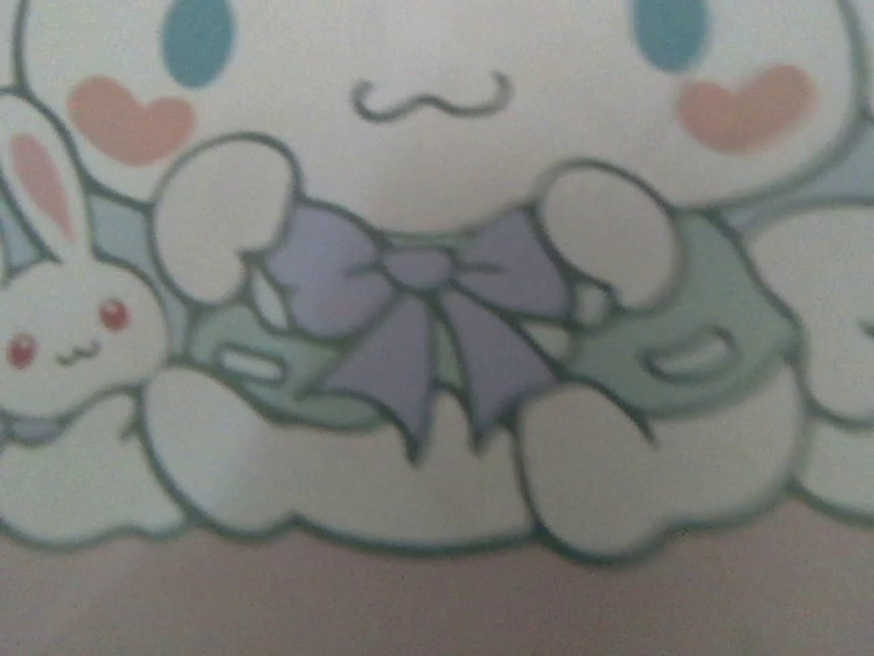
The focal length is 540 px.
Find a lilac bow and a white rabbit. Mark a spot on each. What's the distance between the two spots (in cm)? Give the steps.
Lilac bow: pixel (347, 283), depth ~ 11.3 cm
White rabbit: pixel (83, 328), depth ~ 11.6 cm
Difference across the image ~ 5.9 cm
Depth difference = 11.6 - 11.3 = 0.3 cm
Straight-line distance = sqrt(difference across the image**2 + depth difference**2) = sqrt(5.9**2 + 0.3**2) = 5.9 cm
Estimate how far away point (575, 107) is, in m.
0.12
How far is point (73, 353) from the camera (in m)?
0.12
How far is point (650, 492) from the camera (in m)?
0.10
